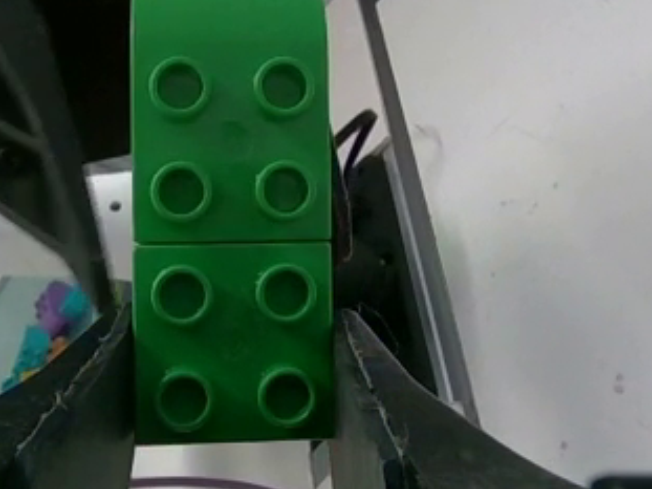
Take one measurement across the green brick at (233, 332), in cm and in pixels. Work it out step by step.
Real span ≈ 3.2 cm
Edges: (231, 243), (236, 439)
Span in pixels = sqrt((236 - 231)^2 + (439 - 243)^2) = 196 px
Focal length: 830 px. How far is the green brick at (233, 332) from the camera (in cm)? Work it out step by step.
Depth = focal length * real span / span in pixels = 830 * 3.2 / 196 = 13.6 cm
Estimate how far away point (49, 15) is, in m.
0.20
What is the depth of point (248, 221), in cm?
13.2
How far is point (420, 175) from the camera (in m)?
0.55
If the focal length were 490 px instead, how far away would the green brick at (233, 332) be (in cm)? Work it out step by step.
Depth = focal length * real span / span in pixels = 490 * 3.2 / 196 = 8.0 cm
